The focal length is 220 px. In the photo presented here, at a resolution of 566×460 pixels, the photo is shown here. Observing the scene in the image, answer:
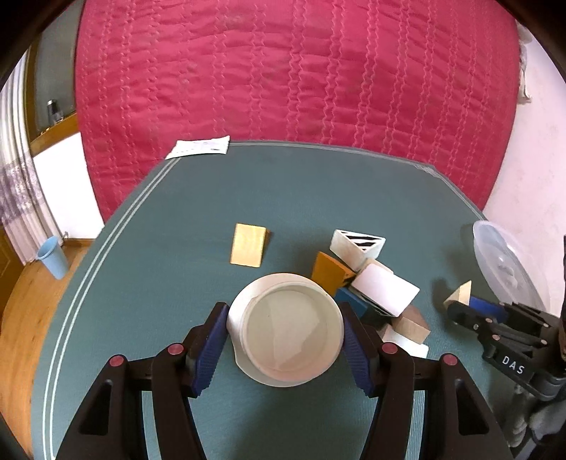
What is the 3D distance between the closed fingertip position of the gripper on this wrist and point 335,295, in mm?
66

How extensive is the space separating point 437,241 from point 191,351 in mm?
340

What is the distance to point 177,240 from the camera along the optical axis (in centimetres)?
23.7

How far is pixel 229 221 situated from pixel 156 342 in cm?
17.0

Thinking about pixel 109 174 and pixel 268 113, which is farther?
pixel 109 174

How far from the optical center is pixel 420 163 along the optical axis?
0.551 meters

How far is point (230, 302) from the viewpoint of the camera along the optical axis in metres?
0.186

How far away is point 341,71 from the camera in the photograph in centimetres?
42.1

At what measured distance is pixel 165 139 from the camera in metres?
0.506

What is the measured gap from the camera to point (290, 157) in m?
0.441

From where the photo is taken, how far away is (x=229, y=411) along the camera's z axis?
4.66 inches

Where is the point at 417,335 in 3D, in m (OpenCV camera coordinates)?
(0.096, 0.063, 0.129)

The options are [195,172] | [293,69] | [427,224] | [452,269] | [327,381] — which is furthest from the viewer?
[293,69]

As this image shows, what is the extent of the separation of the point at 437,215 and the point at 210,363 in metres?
0.419

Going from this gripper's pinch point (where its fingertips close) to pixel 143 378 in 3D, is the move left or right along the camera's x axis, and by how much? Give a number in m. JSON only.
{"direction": "left", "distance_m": 0.052}

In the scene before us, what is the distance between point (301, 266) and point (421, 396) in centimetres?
17.4

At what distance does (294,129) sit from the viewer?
1.743 feet

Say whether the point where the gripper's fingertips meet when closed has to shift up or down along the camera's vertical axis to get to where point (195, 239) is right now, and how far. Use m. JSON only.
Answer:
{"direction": "up", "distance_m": 0.046}

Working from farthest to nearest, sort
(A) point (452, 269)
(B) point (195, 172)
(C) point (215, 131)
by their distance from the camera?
1. (C) point (215, 131)
2. (B) point (195, 172)
3. (A) point (452, 269)

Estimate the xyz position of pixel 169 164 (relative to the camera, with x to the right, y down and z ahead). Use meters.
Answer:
(-0.251, -0.185, 0.403)

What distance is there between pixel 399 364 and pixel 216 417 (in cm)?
12.8

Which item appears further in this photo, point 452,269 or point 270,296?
point 452,269

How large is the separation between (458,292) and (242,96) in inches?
23.66

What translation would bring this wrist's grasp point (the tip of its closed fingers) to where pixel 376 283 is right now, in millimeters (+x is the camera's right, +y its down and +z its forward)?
(79, -5, 43)

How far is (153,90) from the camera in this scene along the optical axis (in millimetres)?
404

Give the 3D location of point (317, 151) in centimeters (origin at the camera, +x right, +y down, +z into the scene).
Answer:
(7.8, -23.2, 48.1)

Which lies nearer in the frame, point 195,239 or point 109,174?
point 195,239
